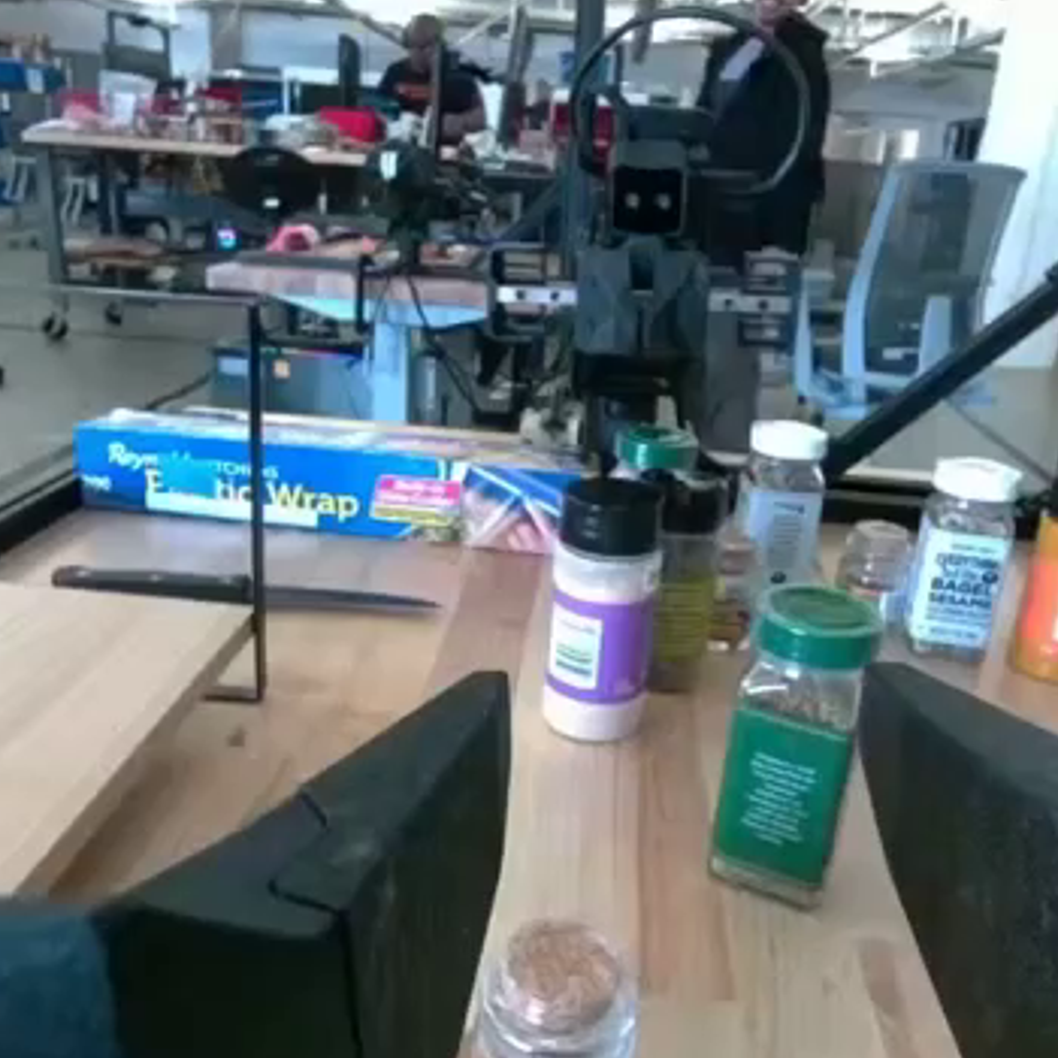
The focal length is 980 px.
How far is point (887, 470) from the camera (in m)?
0.82
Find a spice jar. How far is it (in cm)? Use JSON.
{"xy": [793, 730], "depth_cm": 32.3}
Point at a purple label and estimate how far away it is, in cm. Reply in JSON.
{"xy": [597, 633], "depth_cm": 41.8}
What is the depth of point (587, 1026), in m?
0.22
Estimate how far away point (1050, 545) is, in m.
0.52
